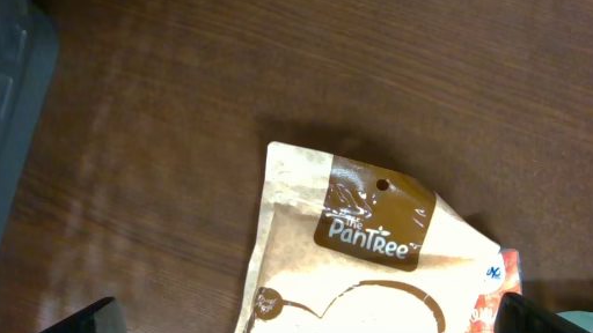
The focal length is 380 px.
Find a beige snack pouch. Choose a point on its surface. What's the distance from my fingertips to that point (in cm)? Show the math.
Where the fingertips would meet: pixel (308, 316), depth ~ 9.5 cm
Beige snack pouch: pixel (370, 259), depth ~ 24.6 cm
Forward = object depth - fingertip depth = 24.6 - 9.5 = 15.1 cm
Right of the fingertips ~ 3.8 cm
Down from the fingertips ~ 1.6 cm
Straight-line distance = sqrt(forward**2 + right**2 + down**2) = sqrt(15.1**2 + 3.8**2 + 1.6**2) = 15.7 cm
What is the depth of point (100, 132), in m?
0.278
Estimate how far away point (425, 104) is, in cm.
27.3
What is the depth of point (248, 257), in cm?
27.2
